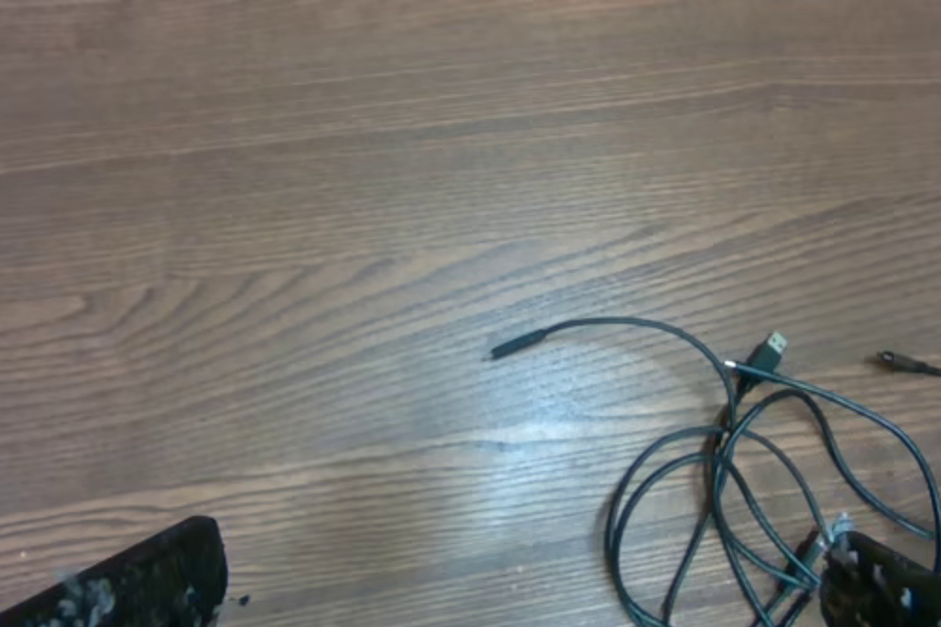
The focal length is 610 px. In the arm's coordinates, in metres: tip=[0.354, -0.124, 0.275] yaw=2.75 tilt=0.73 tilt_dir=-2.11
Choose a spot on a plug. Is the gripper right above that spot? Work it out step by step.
Plug: at (501, 351)
Going straight down, the gripper lands at: (470, 516)
Error right in the picture: about 0.016 m
Error up in the picture: about 0.102 m
Picture right, in the arm's axes = (cos(yaw), sin(yaw)) = (cos(2.75), sin(2.75)) = (-0.924, 0.382)
Picture up, in the arm's axes = (-sin(yaw), cos(yaw)) = (-0.382, -0.924)
Move = error right * picture right + error up * picture up = 0.016 * (-0.924, 0.382) + 0.102 * (-0.382, -0.924) = (-0.054, -0.088) m
Target = tip + move = (0.354, -0.124) + (-0.054, -0.088) = (0.300, -0.212) m
Length of the move = sqrt((-0.054)^2 + (-0.088)^2) = 0.103 m
Lined up (within 0.02 m)? 0.103 >= 0.02, so no
